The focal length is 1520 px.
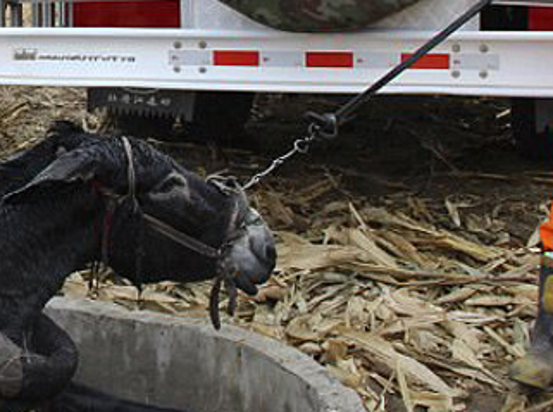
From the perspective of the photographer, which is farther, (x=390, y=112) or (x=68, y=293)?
(x=390, y=112)

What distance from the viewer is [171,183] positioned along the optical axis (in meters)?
3.57

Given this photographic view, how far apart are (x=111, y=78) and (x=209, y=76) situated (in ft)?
1.28

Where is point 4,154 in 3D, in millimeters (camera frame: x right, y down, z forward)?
(-1282, -241, 7114)

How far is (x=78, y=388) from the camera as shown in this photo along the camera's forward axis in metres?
4.01

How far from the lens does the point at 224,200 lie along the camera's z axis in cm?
369

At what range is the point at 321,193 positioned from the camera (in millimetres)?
6775

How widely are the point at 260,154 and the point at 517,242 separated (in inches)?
72.4

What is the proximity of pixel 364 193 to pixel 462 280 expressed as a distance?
1336mm

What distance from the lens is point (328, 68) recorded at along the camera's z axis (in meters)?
5.58

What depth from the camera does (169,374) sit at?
4395mm

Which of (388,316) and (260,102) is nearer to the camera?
(388,316)

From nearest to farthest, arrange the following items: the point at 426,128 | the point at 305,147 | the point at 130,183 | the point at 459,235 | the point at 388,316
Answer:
the point at 130,183, the point at 305,147, the point at 388,316, the point at 459,235, the point at 426,128

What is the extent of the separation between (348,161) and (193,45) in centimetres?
186

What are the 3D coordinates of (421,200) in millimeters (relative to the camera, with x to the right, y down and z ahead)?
(623, -24, 6650)

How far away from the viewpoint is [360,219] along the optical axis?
621 centimetres

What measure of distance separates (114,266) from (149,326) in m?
0.75

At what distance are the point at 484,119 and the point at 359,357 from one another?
12.2 ft

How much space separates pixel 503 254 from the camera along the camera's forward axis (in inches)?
230

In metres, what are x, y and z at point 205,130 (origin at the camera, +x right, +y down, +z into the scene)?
(-0.34, -0.37, 7.40)

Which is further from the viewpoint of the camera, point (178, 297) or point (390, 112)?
point (390, 112)

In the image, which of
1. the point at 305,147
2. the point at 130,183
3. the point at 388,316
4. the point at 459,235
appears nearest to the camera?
the point at 130,183

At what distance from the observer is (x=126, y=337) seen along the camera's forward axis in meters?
4.40
